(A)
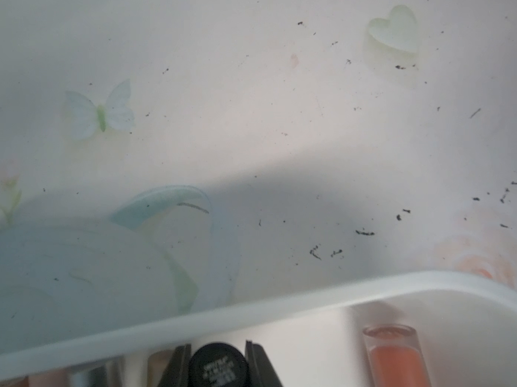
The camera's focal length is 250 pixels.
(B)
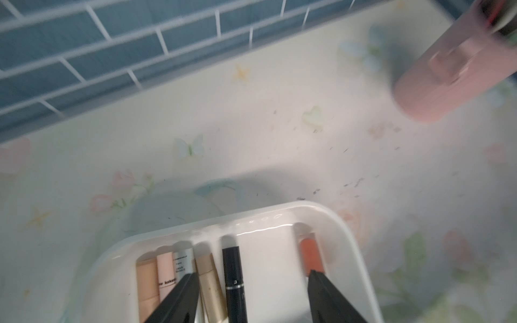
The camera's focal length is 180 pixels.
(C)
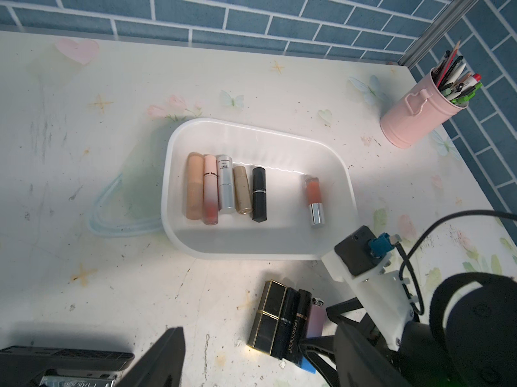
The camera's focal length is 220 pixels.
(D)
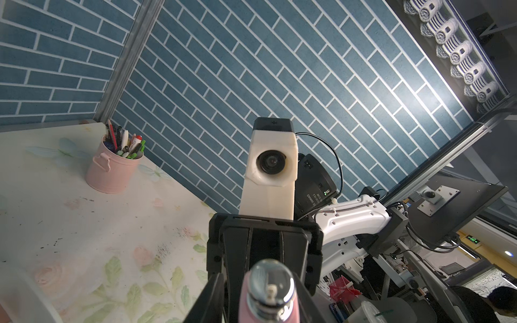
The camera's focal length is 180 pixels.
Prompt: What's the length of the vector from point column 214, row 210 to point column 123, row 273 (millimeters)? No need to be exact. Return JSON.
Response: {"value_mm": 416}

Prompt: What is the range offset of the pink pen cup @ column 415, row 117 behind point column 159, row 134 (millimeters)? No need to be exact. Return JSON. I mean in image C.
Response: {"value_mm": 116}

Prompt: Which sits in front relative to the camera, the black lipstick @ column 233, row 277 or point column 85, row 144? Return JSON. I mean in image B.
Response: {"value": "black lipstick @ column 233, row 277"}

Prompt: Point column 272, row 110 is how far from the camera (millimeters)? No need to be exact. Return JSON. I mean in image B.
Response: {"value_mm": 273}

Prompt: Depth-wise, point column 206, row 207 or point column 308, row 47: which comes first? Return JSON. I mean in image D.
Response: {"value": "point column 308, row 47"}

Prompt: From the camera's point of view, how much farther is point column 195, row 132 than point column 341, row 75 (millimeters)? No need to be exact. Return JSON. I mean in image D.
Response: {"value_mm": 98}

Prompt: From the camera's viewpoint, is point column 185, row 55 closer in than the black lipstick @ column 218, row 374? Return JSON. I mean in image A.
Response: {"value": false}

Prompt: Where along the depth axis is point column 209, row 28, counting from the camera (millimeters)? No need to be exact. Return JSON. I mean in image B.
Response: {"value_mm": 284}

